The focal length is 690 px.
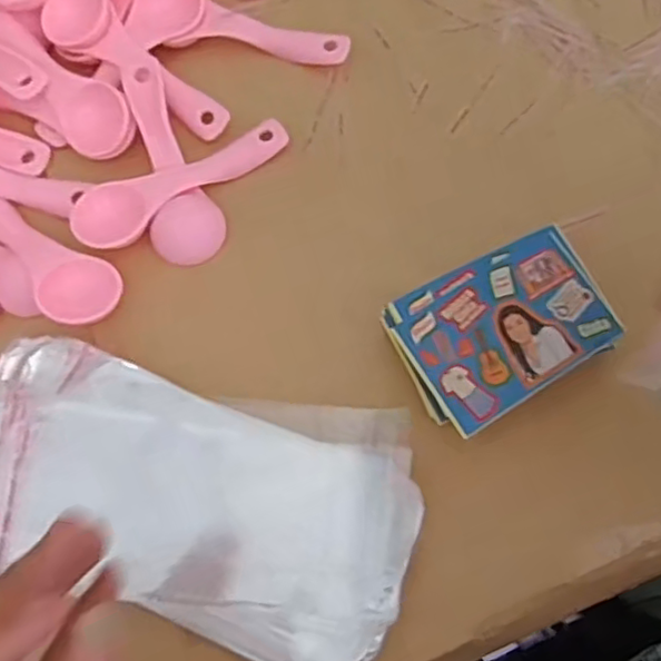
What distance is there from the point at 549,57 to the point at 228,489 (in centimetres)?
28.5

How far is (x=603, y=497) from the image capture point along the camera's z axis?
285mm

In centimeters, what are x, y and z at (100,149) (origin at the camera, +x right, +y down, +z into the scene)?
(-11.1, -9.1, 38.0)

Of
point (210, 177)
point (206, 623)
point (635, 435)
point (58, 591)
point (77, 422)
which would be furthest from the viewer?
point (210, 177)

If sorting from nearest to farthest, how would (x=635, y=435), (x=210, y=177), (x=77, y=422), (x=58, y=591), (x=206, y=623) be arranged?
(x=58, y=591) → (x=635, y=435) → (x=206, y=623) → (x=77, y=422) → (x=210, y=177)

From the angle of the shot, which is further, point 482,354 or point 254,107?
point 254,107

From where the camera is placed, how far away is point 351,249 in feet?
1.182

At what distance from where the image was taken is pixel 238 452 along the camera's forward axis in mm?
317

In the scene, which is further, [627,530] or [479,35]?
[479,35]

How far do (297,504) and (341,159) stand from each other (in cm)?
18.0

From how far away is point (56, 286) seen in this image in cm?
35.2

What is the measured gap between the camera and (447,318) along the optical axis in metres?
0.311

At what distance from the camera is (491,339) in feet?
0.998

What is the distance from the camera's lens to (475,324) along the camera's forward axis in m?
0.307

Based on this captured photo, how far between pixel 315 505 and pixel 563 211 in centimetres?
19.8

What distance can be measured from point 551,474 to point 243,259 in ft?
0.610

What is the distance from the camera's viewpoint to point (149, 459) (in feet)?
1.059

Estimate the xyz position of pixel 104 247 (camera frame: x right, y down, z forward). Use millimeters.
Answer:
(-105, -39, 361)

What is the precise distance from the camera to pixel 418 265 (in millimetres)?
353

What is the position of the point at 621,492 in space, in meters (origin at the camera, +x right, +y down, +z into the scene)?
(0.127, 0.071, 0.281)

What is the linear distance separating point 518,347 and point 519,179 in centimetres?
10.9

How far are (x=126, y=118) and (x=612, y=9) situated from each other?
0.274m
